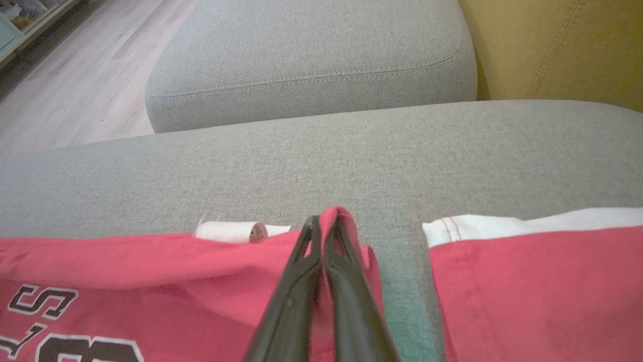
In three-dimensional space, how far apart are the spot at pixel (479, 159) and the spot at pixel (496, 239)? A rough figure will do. roughly 10 cm
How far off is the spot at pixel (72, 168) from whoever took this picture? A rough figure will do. Maybe 30 cm.
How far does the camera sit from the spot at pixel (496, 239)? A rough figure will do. Depth: 12 cm.
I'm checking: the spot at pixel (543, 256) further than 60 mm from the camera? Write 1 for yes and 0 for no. 1
